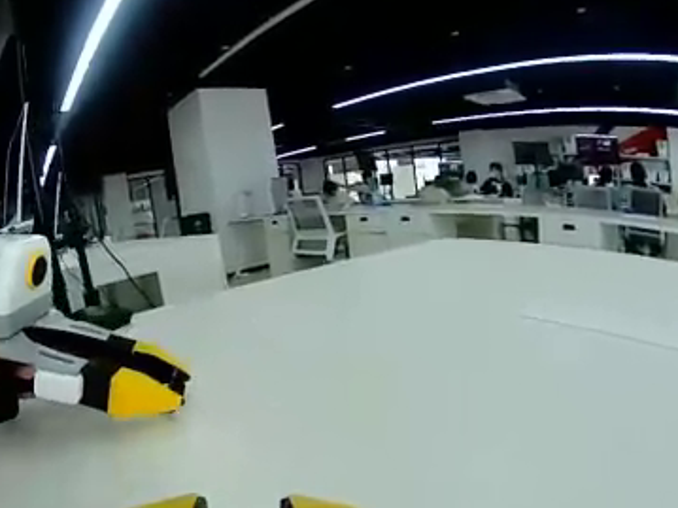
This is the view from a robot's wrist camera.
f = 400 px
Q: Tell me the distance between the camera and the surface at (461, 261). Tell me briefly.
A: 0.74 m.
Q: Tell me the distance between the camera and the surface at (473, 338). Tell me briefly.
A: 0.37 m.
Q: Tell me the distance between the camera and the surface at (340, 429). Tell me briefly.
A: 0.24 m.
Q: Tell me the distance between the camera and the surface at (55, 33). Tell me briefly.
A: 2.46 m.
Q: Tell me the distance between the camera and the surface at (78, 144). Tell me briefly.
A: 4.66 m.
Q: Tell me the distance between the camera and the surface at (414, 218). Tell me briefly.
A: 2.83 m.
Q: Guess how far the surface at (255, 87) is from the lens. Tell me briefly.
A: Roughly 5.01 m.
